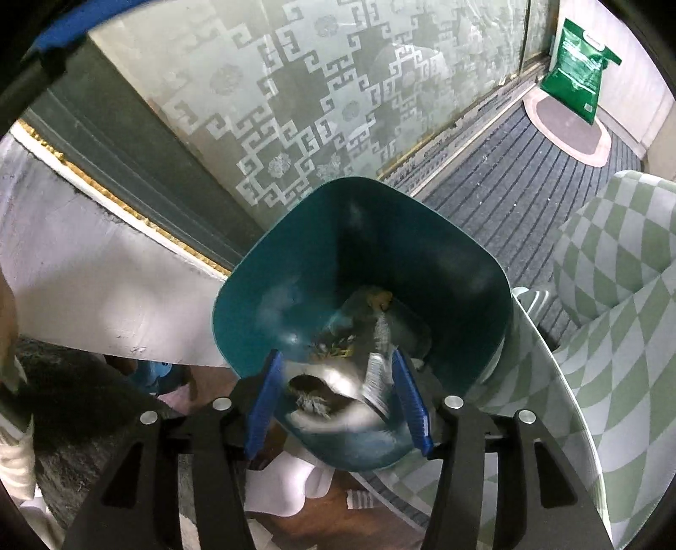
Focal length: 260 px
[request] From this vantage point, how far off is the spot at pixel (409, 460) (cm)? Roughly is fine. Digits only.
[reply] 16
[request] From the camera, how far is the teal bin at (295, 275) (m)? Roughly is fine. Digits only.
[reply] 0.32
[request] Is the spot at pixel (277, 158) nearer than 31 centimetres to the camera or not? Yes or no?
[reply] yes
